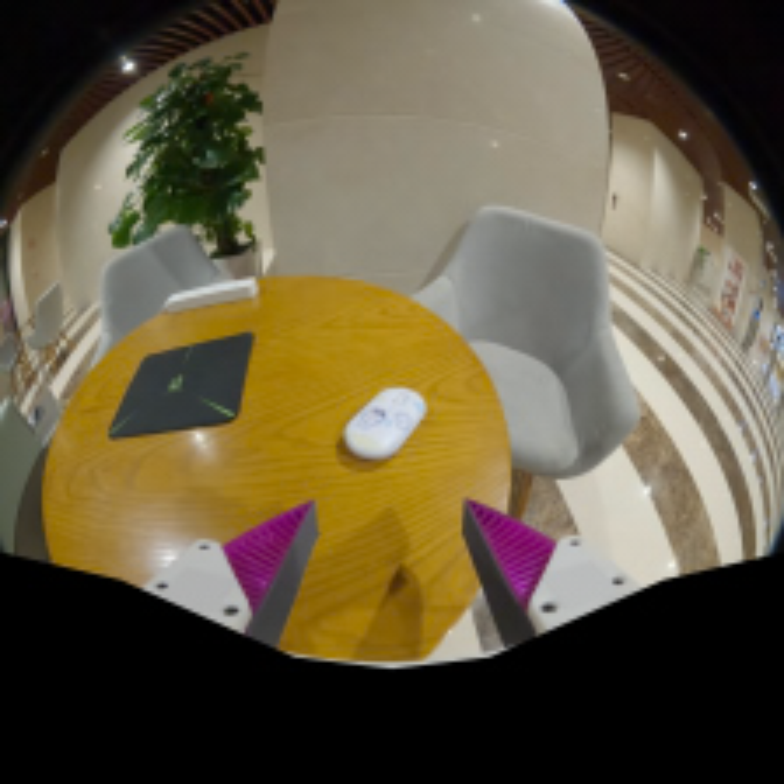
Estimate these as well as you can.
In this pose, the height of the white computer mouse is 0.9 inches.
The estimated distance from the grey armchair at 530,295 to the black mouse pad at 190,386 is 39.4 inches.
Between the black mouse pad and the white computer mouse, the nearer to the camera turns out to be the white computer mouse.
